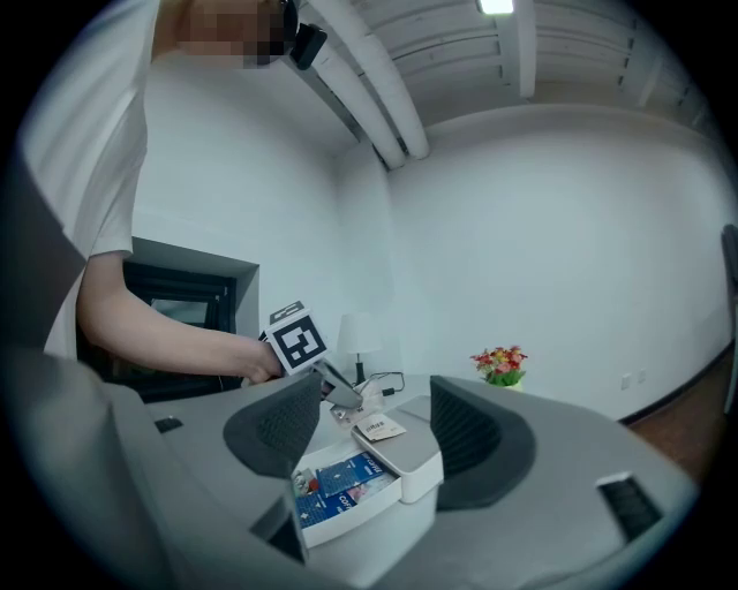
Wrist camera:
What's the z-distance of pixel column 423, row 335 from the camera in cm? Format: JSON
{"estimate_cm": 111.5}
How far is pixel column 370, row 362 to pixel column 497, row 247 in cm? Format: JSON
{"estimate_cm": 108.0}
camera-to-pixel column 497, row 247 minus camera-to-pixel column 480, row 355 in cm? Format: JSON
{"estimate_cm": 42.1}
